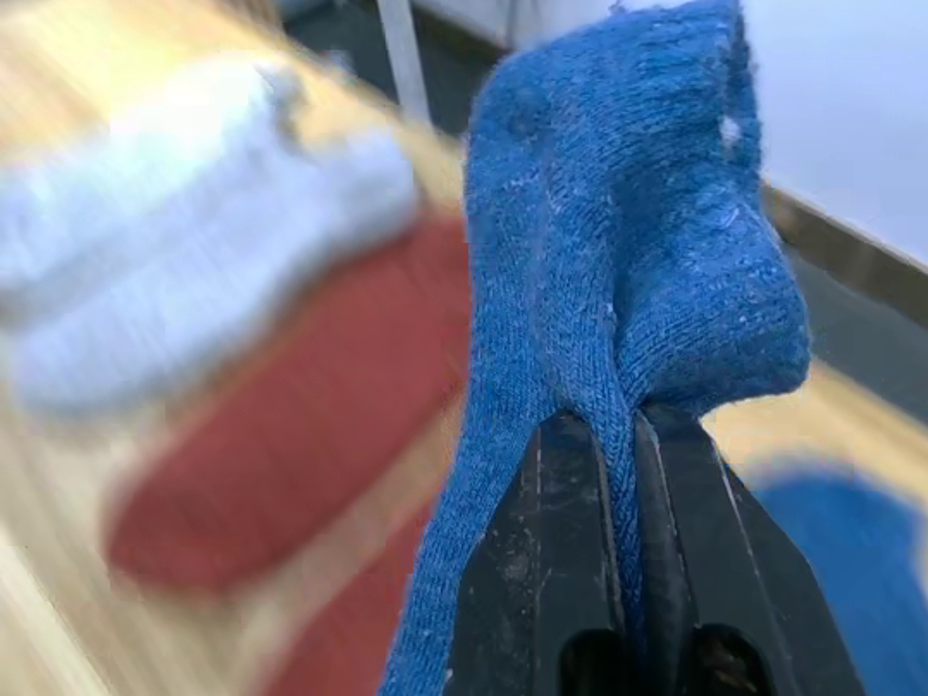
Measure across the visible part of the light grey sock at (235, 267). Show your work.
Physical size ≈ 19.0 cm
Edge pixels: (39, 408), (401, 150)
Size in the image = sqrt((401 - 39)^2 + (408 - 150)^2) = 445 px
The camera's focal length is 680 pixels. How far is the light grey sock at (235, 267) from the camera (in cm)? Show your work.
Depth = focal length * physical size / size in the image = 680 * 19.0 / 445 = 29.0 cm
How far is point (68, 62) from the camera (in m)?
0.413
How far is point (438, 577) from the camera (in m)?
0.105
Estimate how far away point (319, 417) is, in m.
0.263
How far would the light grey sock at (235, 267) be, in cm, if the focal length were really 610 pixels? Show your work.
Depth = focal length * physical size / size in the image = 610 * 19.0 / 445 = 26.0 cm
